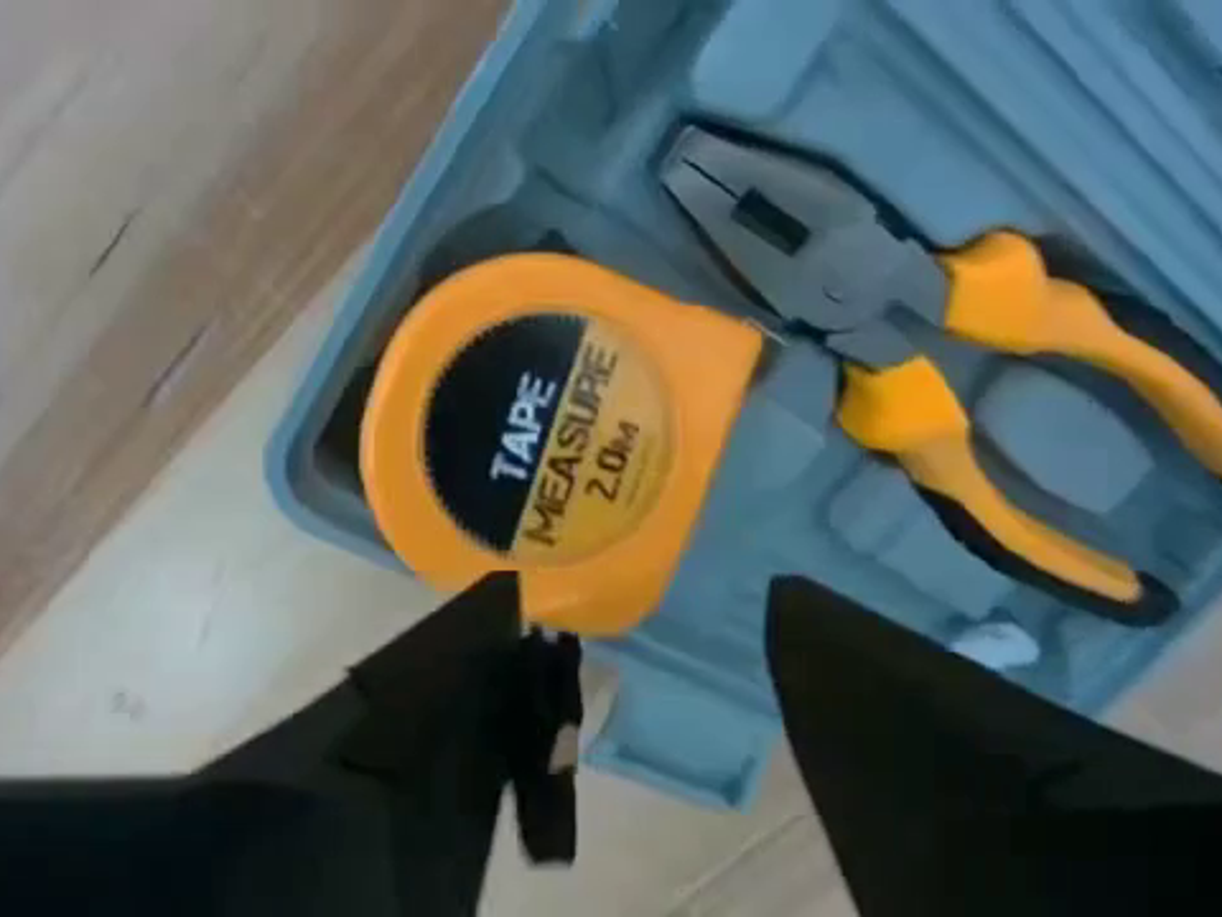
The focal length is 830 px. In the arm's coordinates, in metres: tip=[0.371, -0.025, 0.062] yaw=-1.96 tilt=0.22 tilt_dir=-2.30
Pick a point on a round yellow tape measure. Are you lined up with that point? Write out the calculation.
Round yellow tape measure: pixel (535, 439)
Where the gripper would land: (612, 513)
Offset right in the picture ≈ -0.012 m
Offset up in the picture ≈ 0.013 m
Picture right, in the arm's axes = (cos(yaw), sin(yaw)) = (cos(-1.96), sin(-1.96)) = (-0.379, -0.925)
Picture up, in the arm's axes = (-sin(yaw), cos(yaw)) = (0.925, -0.379)
Move = offset right × picture right + offset up × picture up = -0.012 × (-0.379, -0.925) + 0.013 × (0.925, -0.379) = (0.017, 0.006) m
New position = tip + move = (0.371, -0.025) + (0.017, 0.006) = (0.388, -0.019) m
Length of the move = √(0.017² + 0.006²) = 0.018 m
Lined up (within 0.02 m)? 0.018 < 0.02, so yes
